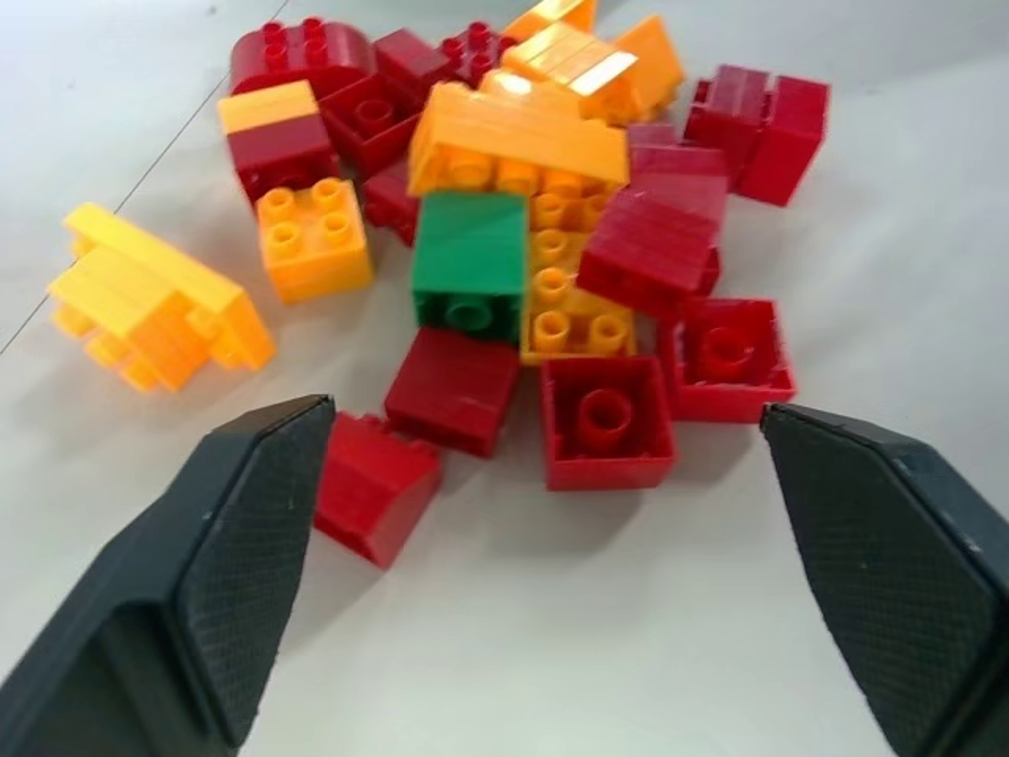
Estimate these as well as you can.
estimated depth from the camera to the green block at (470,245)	165 mm
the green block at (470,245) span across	29 mm
